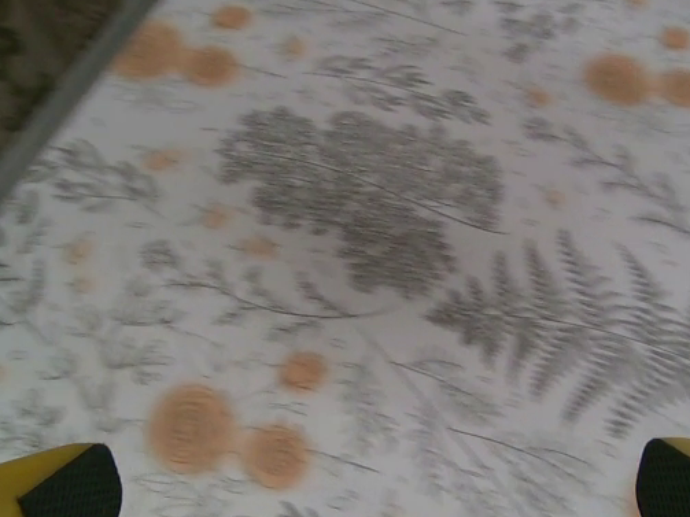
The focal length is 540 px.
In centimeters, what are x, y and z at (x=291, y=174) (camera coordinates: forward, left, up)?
(29.2, 2.9, 4.5)

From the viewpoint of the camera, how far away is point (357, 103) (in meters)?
0.310

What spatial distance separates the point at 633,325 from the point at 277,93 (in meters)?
0.229

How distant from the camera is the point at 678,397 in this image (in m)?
0.245

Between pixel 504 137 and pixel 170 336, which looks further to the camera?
pixel 504 137

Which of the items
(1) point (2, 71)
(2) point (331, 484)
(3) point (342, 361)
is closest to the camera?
(2) point (331, 484)

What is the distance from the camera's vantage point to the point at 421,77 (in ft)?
1.039

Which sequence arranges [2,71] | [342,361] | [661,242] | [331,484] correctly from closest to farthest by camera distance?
[331,484]
[342,361]
[661,242]
[2,71]

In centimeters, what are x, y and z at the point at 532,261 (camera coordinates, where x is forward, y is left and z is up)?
(27.2, -9.7, -0.1)

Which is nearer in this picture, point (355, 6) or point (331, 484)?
point (331, 484)

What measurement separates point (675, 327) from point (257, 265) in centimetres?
21.2

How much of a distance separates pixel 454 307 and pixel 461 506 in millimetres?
91

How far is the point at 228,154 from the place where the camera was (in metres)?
0.297

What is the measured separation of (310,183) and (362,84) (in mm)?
72

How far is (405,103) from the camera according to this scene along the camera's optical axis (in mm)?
309

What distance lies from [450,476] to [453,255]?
0.350ft

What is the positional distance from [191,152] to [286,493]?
0.600 ft

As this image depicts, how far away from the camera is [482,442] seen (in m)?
0.238

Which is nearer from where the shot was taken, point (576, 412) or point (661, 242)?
point (576, 412)

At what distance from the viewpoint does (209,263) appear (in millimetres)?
273

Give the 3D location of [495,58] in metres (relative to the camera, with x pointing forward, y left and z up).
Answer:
(0.322, -0.091, 0.121)

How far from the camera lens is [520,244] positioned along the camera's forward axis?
276 mm

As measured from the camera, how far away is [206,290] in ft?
0.877
